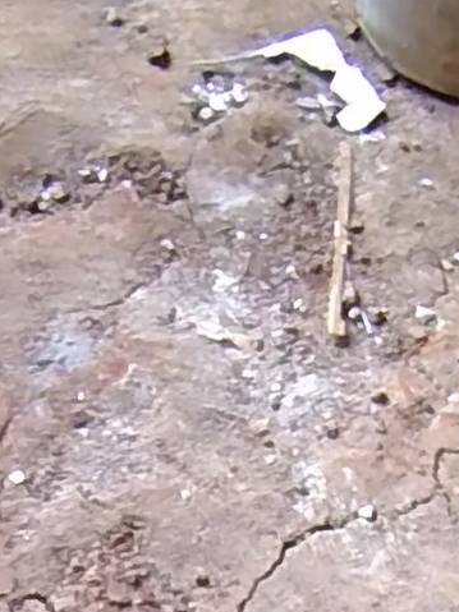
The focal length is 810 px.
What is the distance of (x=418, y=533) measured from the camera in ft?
1.809

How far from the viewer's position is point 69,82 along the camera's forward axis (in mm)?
789

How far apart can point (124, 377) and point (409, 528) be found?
9.59 inches

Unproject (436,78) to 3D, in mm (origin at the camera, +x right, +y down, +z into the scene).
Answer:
(192, -207, 761)

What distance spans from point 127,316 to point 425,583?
31.0cm

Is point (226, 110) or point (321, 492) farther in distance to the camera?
point (226, 110)

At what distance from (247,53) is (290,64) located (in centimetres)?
4.2

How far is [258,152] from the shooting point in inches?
29.30

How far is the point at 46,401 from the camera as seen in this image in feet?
2.051

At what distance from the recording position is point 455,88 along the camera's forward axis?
2.528 ft

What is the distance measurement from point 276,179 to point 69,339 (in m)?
0.231

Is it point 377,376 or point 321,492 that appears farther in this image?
point 377,376

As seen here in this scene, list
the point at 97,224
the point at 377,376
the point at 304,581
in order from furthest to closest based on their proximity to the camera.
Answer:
1. the point at 97,224
2. the point at 377,376
3. the point at 304,581

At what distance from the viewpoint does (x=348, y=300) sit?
2.200 ft

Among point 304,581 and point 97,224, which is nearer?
point 304,581

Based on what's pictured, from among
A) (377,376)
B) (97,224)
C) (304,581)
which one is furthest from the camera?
(97,224)

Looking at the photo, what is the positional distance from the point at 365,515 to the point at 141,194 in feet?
1.103

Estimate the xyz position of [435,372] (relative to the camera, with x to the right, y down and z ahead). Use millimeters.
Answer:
(163, 53, 625)

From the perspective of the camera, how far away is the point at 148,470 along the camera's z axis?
586mm

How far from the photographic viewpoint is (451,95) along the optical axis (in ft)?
2.546

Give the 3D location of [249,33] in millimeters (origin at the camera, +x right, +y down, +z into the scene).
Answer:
(23, -257, 816)

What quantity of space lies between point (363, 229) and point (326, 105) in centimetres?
14.0

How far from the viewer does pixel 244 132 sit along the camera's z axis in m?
0.753
